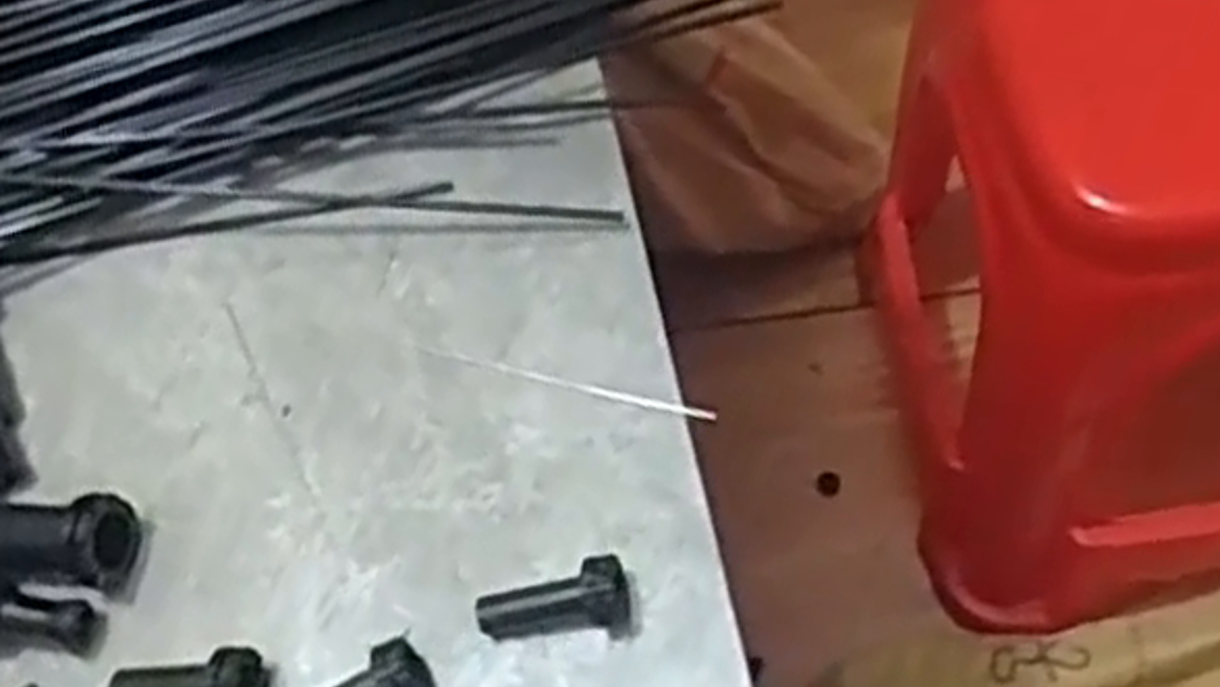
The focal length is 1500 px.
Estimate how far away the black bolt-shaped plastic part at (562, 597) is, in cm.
38.6
